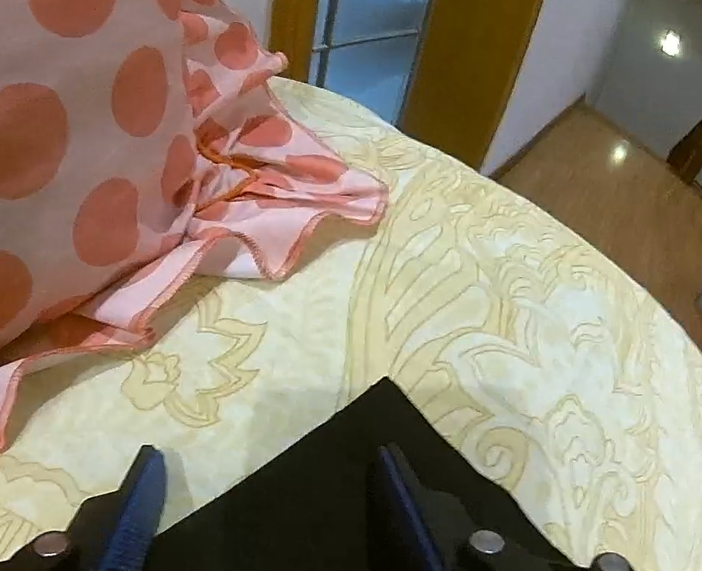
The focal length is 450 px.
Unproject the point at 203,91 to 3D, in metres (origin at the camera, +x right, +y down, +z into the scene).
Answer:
(-0.063, -0.090, 0.189)

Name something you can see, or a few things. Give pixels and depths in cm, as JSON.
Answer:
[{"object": "cream patterned bedsheet", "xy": [529, 318], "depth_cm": 17.6}, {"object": "black pants", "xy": [367, 436], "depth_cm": 12.7}]

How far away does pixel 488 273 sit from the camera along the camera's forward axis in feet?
0.616

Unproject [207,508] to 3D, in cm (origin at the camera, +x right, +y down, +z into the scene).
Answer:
(-3.5, 5.6, 10.3)

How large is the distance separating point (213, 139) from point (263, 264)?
0.244ft

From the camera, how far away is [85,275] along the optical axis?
12.1 cm

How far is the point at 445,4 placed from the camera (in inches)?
43.65

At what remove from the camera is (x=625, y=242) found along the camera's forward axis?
1.770 metres

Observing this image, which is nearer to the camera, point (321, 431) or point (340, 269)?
point (321, 431)

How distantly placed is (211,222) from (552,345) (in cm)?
13.9

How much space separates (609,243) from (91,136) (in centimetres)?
198.4

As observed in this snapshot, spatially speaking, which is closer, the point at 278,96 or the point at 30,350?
the point at 30,350

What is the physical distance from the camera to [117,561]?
63 millimetres

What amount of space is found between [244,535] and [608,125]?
379.3 centimetres

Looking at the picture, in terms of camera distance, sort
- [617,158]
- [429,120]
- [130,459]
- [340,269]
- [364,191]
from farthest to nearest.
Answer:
[617,158] → [429,120] → [364,191] → [340,269] → [130,459]

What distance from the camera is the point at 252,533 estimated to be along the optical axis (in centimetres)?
10.1

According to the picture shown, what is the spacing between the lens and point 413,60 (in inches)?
52.88

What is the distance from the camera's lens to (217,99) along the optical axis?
0.634 ft
